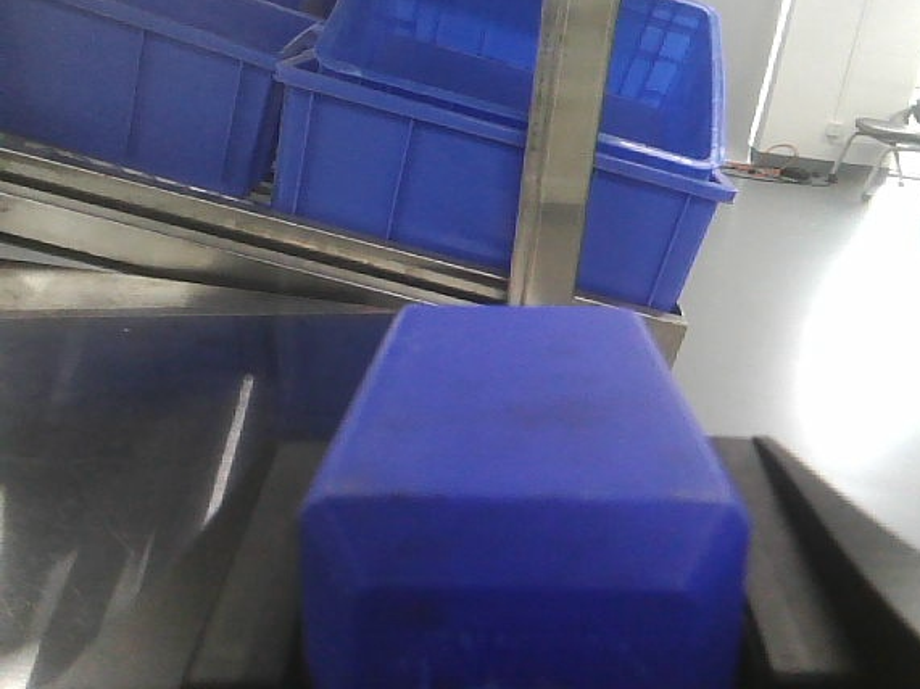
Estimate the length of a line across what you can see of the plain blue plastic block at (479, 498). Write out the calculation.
True span ≈ 3.8 cm
Edge pixels: (308, 498), (738, 498)
Span in pixels = 738 − 308 = 430 px
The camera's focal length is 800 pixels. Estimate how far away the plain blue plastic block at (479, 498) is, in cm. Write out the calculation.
Depth = focal length × true span / span in pixels = 800 × 3.8 / 430 = 7.1 cm
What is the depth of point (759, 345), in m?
2.572
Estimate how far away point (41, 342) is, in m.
0.642
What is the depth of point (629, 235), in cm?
84.7
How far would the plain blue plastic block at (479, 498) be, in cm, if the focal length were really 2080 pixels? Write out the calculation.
Depth = focal length × true span / span in pixels = 2080 × 3.8 / 430 = 18.4 cm
